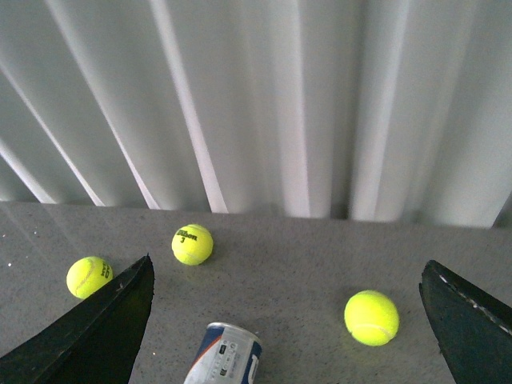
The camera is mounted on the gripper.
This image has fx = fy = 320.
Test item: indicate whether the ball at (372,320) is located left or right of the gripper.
right
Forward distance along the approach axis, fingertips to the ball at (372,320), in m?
about 0.187 m
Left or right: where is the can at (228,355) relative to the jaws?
left
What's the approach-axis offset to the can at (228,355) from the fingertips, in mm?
about 145 mm
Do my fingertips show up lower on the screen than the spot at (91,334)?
no
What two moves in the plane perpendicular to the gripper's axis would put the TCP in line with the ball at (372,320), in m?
right 0.135 m, down 0.260 m
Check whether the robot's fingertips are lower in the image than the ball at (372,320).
no
